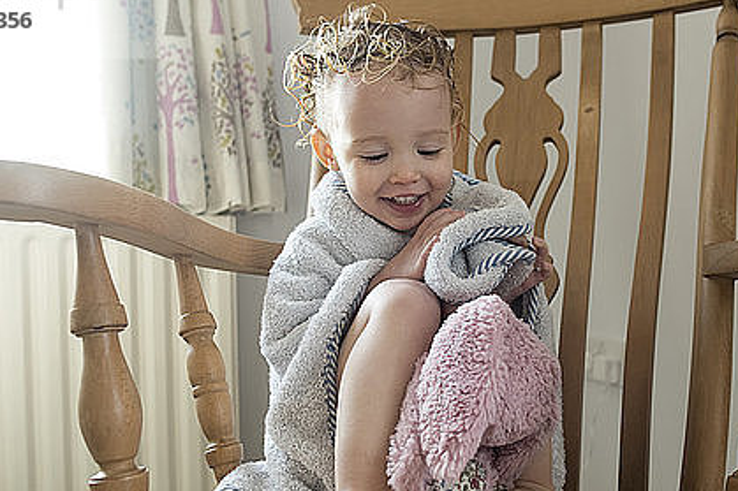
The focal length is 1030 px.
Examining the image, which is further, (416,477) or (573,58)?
(573,58)

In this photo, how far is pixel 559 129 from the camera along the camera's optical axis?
1.20 meters

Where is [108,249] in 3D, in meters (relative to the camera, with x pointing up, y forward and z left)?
(-0.01, 1.65, 0.41)

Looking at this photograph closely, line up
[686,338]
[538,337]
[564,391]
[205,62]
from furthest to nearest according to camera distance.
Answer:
[205,62]
[686,338]
[564,391]
[538,337]

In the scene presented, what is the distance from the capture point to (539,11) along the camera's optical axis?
1.20 metres

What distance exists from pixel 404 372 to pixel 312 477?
16cm

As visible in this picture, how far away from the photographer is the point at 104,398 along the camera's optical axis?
2.70 feet

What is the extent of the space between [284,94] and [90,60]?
1.07 ft

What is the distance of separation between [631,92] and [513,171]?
0.36 meters

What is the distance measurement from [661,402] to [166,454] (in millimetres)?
811

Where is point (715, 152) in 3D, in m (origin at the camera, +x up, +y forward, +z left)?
(0.10, 1.04, -0.36)

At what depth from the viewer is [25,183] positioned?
771mm

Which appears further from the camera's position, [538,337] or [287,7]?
[287,7]

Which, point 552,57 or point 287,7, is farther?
point 287,7

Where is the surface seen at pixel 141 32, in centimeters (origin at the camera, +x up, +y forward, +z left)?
(34, 169, 37)

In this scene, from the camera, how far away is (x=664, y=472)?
1.40m

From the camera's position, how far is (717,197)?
3.36 ft

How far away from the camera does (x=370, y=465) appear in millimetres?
795

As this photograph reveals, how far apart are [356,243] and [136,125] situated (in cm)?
80

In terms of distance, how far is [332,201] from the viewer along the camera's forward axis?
101cm

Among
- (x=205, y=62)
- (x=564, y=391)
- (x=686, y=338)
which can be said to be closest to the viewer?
(x=564, y=391)

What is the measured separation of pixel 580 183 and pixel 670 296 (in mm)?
332

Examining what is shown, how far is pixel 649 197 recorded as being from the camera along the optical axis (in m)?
1.10
